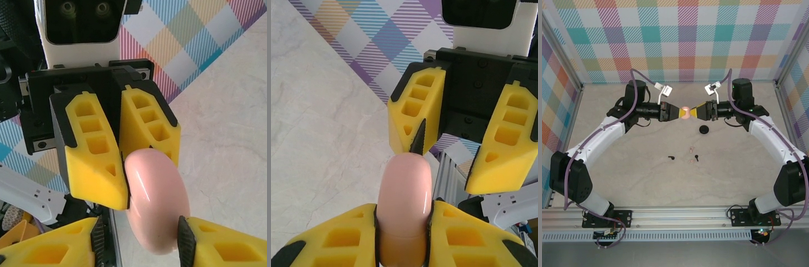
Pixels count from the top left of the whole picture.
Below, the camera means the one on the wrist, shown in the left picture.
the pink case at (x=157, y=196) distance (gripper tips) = 15 mm
